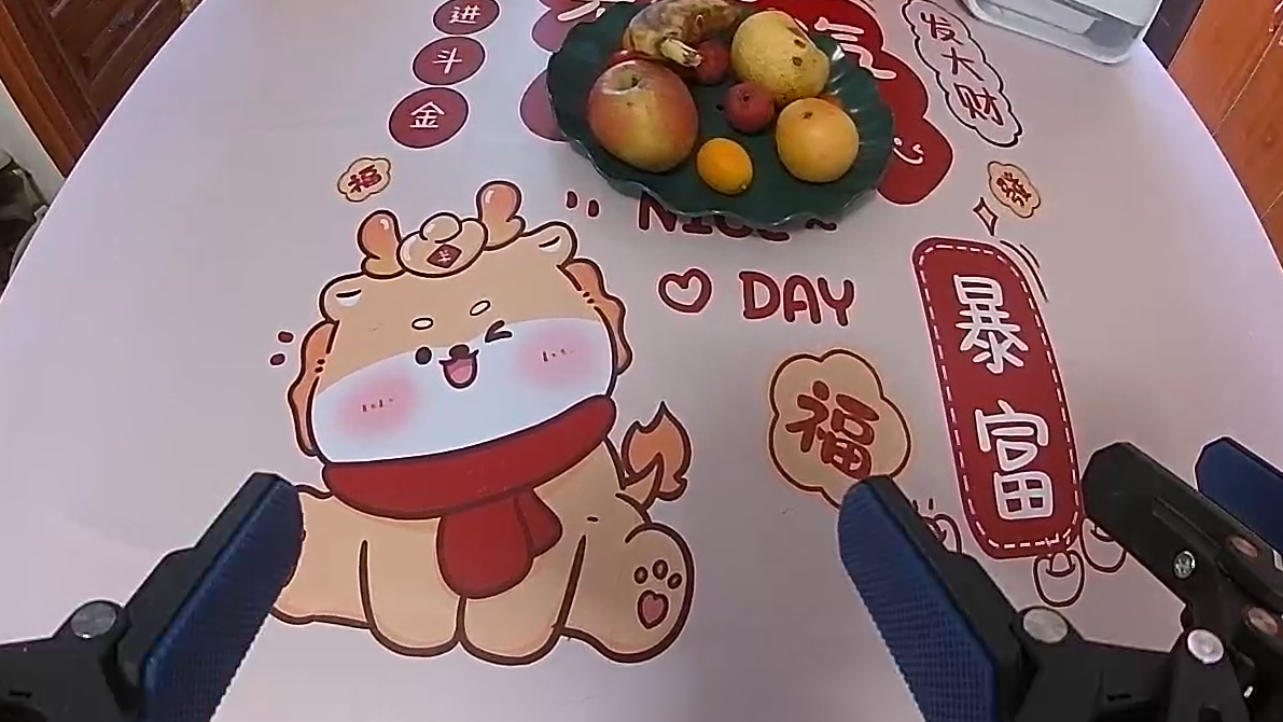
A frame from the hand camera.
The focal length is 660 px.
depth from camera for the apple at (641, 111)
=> 14 inches
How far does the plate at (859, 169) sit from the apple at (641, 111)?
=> 6 inches
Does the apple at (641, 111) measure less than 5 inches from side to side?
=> yes
